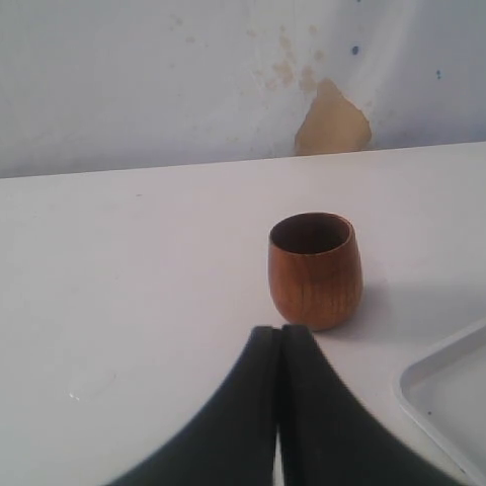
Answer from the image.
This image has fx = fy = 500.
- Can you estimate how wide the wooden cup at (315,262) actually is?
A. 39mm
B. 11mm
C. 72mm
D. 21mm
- C
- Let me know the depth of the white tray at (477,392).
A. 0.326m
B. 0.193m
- A
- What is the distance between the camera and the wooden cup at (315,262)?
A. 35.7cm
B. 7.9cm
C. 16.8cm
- A
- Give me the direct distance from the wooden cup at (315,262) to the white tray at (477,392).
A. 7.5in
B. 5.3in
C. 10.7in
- B
